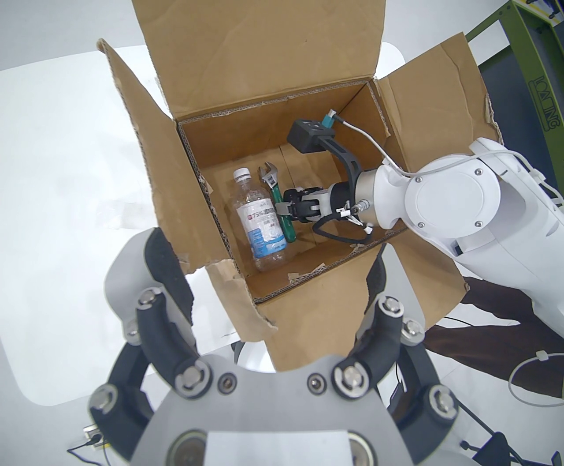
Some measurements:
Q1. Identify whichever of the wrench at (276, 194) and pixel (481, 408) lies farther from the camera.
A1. Pixel (481, 408) is the farther one.

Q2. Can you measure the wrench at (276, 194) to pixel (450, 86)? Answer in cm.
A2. roughly 28.7 centimetres

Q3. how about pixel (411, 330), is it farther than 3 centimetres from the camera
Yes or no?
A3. yes

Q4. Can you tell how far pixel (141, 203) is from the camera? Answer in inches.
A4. Roughly 14.3 inches from the viewpoint.

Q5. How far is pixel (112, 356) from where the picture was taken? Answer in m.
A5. The camera is 0.335 metres from pixel (112, 356).

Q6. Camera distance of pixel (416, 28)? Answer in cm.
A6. I'd estimate 148.8 centimetres.

